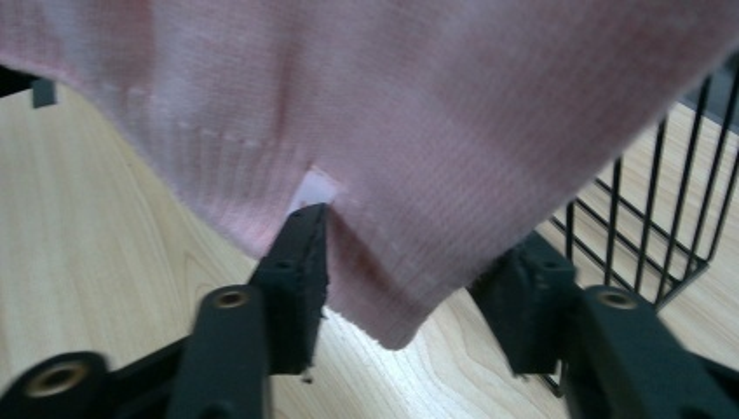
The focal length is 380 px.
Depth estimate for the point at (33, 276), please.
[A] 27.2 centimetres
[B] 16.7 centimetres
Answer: [A] 27.2 centimetres
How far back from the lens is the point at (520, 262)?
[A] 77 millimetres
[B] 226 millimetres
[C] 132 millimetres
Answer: [A] 77 millimetres
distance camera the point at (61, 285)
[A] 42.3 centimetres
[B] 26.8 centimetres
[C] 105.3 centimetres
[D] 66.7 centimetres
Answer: [B] 26.8 centimetres
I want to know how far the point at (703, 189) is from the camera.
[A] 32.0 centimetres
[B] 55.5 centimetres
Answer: [A] 32.0 centimetres
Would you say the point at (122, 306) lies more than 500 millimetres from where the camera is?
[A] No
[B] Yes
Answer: [A] No
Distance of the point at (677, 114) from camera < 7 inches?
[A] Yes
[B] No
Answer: [B] No
